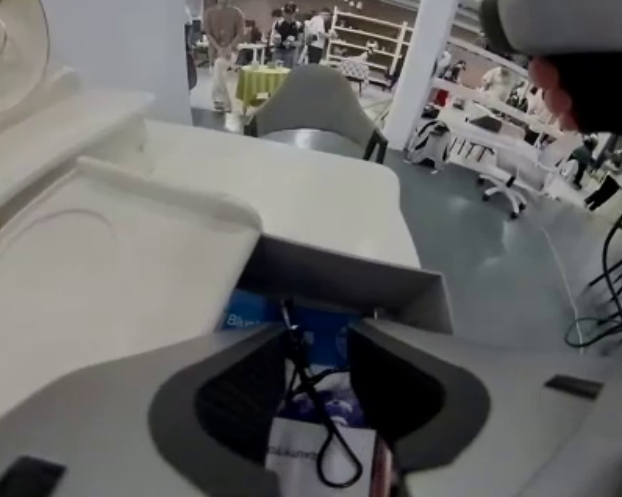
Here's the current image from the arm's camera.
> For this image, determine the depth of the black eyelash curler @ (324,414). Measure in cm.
11.3
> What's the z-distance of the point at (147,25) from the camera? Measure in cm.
22.3
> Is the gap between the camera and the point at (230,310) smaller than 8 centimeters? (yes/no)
no
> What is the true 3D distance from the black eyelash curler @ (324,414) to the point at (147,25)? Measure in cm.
52.1
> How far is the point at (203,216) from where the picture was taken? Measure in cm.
10.9
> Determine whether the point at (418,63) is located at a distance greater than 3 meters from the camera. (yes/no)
no
